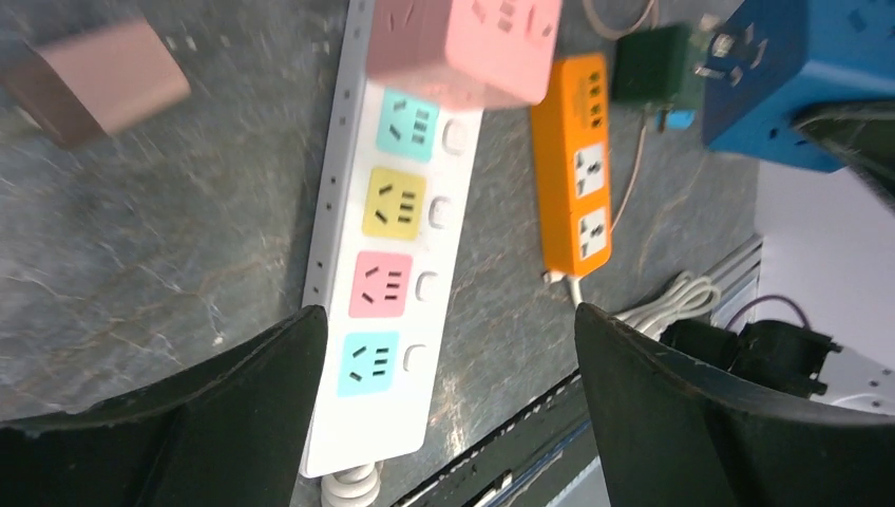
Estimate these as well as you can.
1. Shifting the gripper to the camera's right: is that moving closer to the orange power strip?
yes
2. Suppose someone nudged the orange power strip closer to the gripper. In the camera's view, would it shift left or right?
left
